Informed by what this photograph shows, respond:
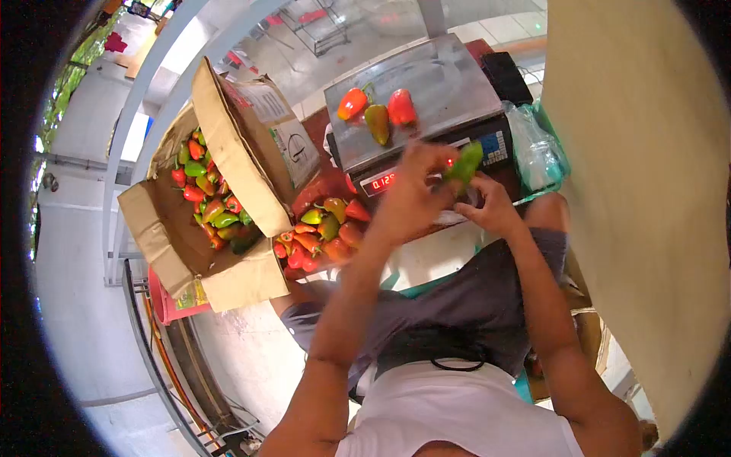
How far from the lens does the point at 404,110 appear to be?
0.395m

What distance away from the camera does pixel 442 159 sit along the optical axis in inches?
11.46

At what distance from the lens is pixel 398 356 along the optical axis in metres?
0.388

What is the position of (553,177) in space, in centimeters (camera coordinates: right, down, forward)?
(35.9, -8.4, 41.2)

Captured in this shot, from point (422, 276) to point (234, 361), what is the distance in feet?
6.037

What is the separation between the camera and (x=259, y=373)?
1.272 meters

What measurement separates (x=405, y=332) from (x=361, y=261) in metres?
0.205

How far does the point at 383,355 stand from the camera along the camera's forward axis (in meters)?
0.405

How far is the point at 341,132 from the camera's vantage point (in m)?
0.471

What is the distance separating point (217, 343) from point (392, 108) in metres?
2.383

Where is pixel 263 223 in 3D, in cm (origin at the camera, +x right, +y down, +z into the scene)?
(-19.0, 1.2, 32.4)

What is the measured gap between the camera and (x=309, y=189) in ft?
2.062

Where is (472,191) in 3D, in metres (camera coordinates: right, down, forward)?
(0.157, -0.046, 0.414)

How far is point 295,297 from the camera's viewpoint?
52.6 centimetres

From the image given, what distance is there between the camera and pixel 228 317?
139.4 cm
